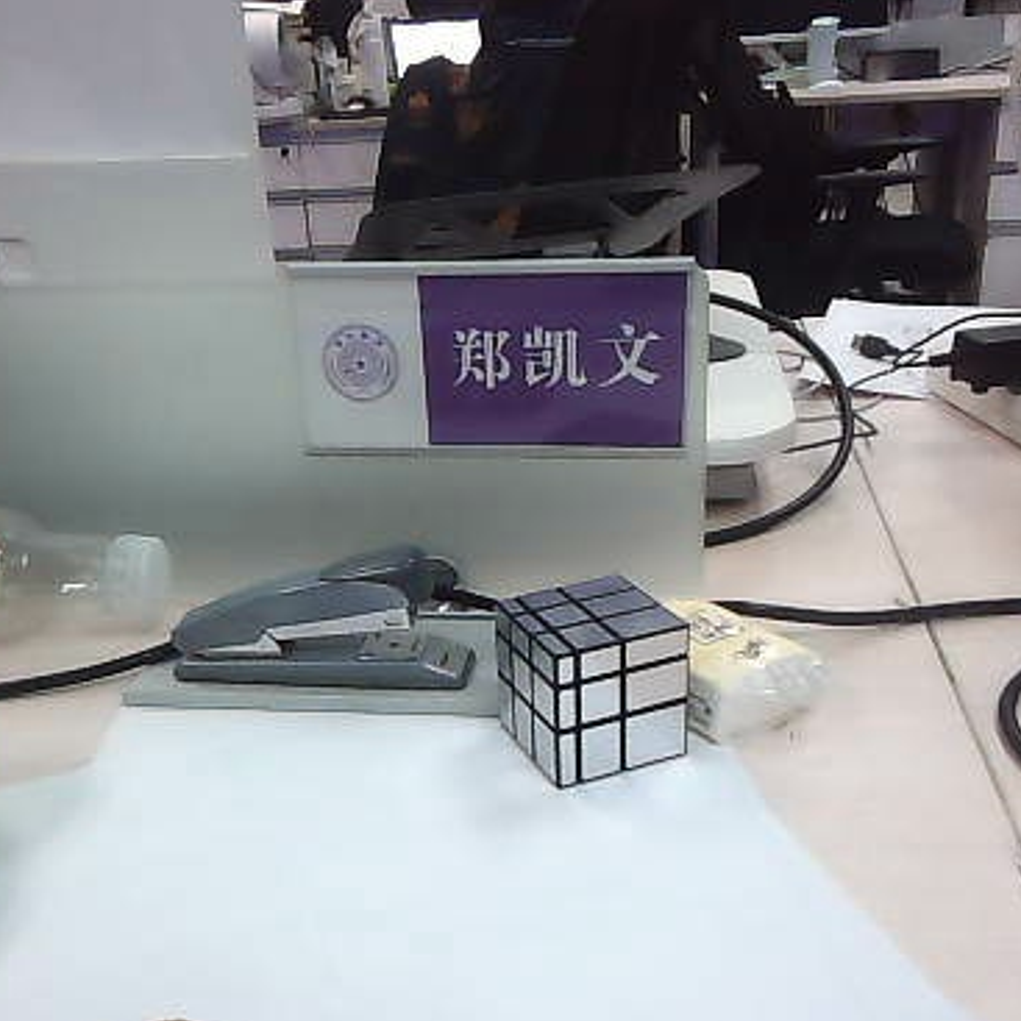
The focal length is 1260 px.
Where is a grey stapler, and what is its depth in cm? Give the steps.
Pixel: (321, 627)
Opposite edges: (322, 571), (322, 685)
Apparent size = 685 - 571 = 114 px
Real size ≈ 5.2 cm
Depth = focal length * real size / apparent size = 1260 * 5.2 / 114 = 57.5 cm
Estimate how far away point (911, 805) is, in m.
0.46
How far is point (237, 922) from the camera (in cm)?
42.5
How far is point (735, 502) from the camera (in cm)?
75.4
